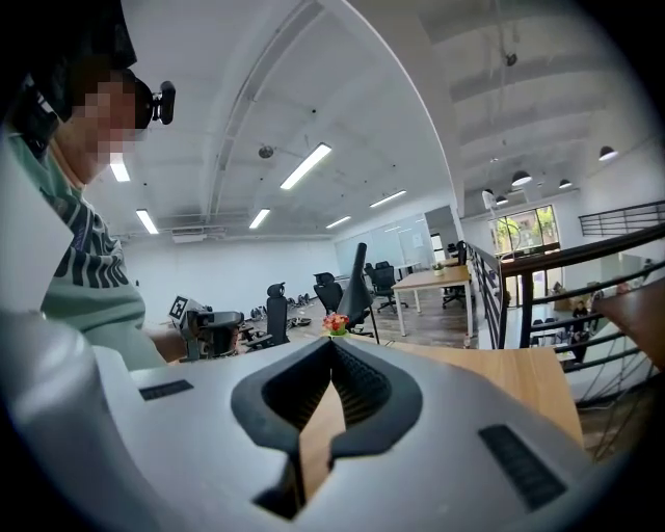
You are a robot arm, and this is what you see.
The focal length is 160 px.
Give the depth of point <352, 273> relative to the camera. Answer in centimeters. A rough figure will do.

64 cm

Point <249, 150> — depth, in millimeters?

2381 mm

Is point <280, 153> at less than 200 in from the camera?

yes

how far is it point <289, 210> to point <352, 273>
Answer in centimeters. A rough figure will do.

574 cm

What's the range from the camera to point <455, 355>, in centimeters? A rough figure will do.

48 cm

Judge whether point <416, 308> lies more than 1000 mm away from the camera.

yes

